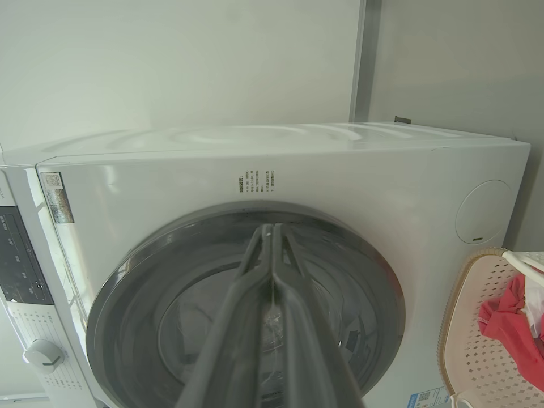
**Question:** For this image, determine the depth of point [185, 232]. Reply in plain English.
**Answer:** Looks like 35.4 cm.

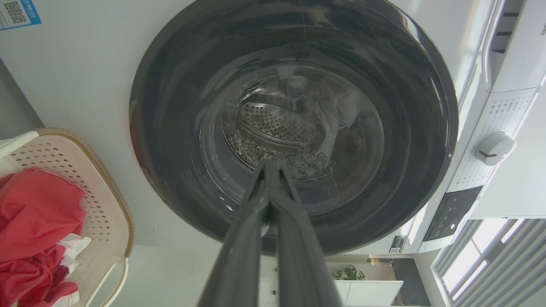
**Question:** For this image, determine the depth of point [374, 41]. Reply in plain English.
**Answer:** Looks like 25.3 cm.

